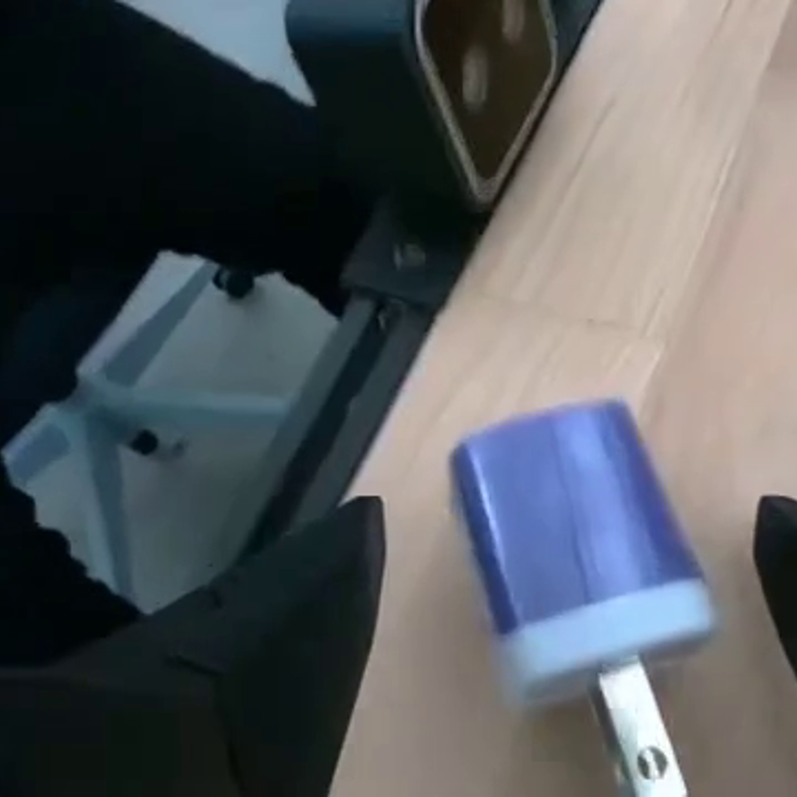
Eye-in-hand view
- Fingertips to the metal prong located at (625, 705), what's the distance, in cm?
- 3.1 centimeters
